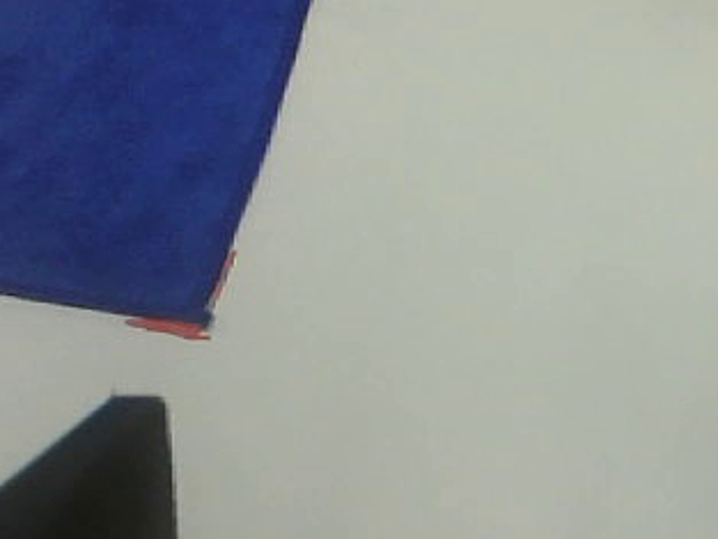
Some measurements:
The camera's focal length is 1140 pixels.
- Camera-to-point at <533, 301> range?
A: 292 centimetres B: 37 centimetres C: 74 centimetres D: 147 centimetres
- B
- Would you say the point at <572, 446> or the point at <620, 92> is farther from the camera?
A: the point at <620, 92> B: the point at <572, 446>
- A
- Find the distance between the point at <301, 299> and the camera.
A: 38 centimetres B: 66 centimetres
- A
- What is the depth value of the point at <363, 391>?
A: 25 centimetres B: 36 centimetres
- B
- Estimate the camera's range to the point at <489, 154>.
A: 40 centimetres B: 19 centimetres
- A
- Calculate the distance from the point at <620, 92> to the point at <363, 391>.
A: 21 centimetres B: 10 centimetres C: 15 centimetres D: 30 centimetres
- C
